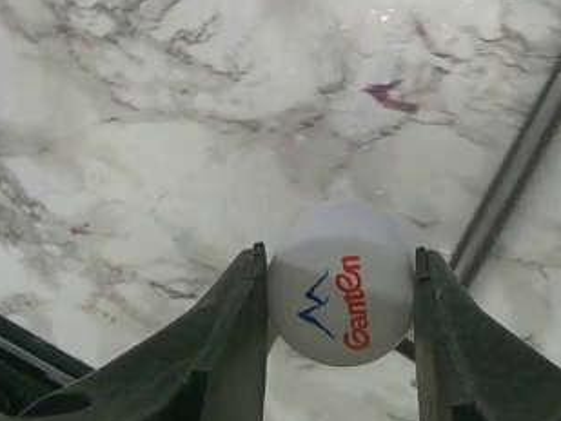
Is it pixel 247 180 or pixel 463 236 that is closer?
pixel 463 236

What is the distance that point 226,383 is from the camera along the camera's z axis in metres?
0.084

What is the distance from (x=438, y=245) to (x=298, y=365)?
100 millimetres

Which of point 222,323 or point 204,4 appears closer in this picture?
point 222,323

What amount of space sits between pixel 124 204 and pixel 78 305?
7.2 centimetres

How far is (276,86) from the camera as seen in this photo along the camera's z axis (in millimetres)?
358

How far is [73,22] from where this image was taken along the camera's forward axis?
16.25 inches

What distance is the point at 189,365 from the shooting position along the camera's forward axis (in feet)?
0.299

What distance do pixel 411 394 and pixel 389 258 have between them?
0.744ft

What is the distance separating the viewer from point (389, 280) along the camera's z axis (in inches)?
5.51

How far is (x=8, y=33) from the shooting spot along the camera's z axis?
436 mm

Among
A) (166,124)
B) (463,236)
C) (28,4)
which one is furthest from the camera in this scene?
(28,4)

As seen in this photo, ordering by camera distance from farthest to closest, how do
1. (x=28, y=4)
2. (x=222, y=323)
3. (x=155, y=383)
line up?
(x=28, y=4) > (x=222, y=323) > (x=155, y=383)

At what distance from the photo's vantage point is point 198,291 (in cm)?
39.7

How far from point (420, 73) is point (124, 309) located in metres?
0.218

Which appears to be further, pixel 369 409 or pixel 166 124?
pixel 166 124

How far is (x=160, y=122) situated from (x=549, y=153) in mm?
205

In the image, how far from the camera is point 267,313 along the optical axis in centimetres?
11.0

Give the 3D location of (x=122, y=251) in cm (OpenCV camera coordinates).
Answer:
(-8.7, 2.2, 41.8)

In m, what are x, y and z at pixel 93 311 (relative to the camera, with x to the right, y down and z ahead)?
(-0.107, 0.058, 0.435)

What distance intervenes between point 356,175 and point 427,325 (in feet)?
0.792

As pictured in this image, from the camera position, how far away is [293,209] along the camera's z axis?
0.363 m

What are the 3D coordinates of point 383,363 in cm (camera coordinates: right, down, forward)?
(5.1, 7.5, 35.1)
